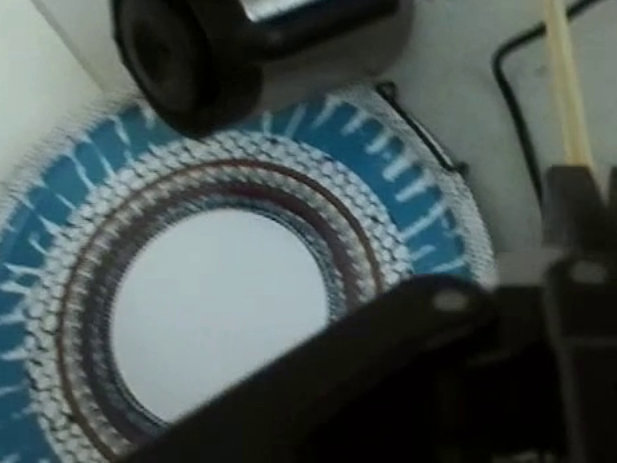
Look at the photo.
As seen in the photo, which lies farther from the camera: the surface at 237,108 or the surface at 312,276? surface at 312,276
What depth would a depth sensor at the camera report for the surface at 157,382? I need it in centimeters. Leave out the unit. 74.5
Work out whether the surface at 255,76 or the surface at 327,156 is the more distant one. surface at 327,156
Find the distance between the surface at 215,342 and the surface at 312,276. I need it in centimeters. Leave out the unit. 8.6
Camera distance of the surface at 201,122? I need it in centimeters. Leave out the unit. 65.9
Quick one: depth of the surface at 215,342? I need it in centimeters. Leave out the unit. 75.0
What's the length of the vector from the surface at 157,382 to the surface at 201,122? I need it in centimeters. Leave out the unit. 20.5
